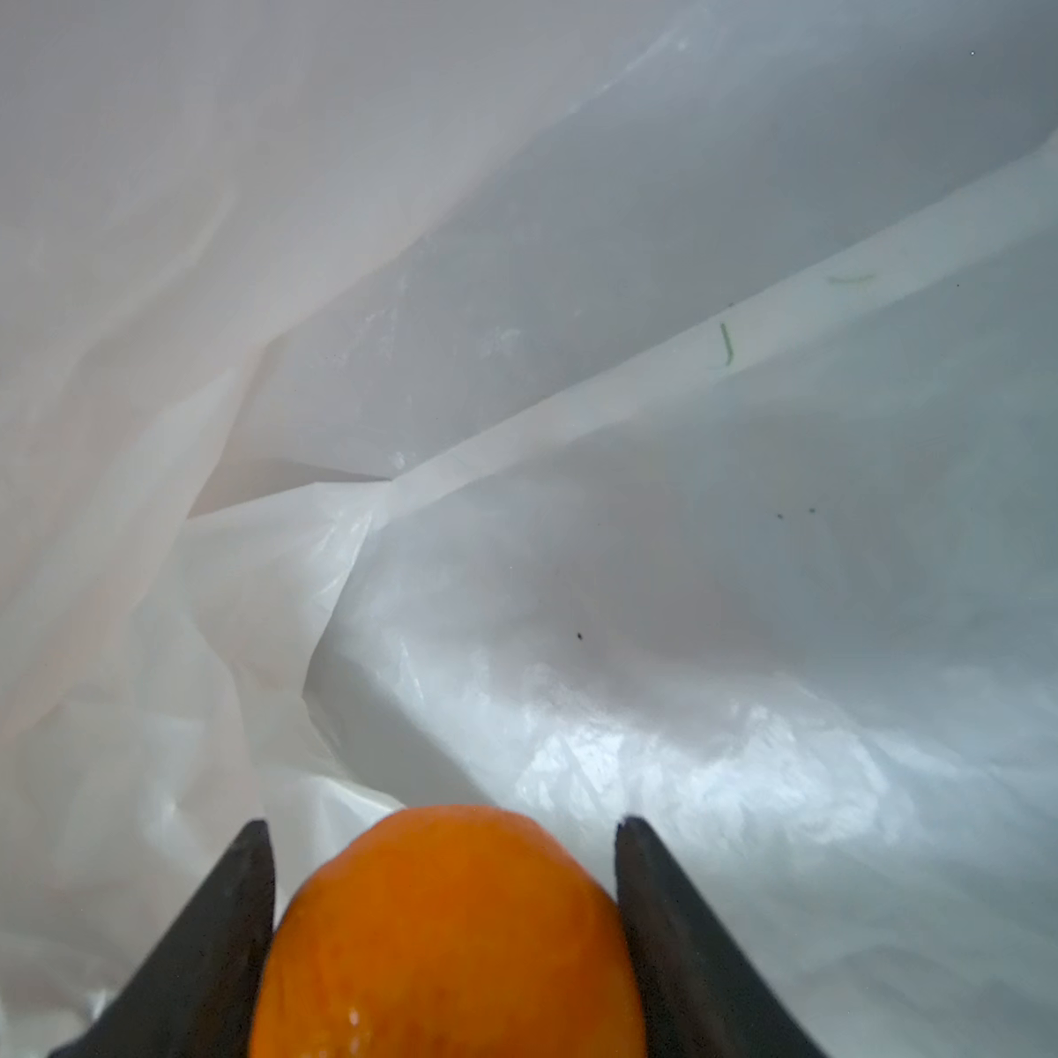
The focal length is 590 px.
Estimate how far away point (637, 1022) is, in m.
0.074
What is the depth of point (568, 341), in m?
0.154
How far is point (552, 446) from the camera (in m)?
0.160
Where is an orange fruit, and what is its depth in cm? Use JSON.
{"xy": [446, 942], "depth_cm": 7.1}
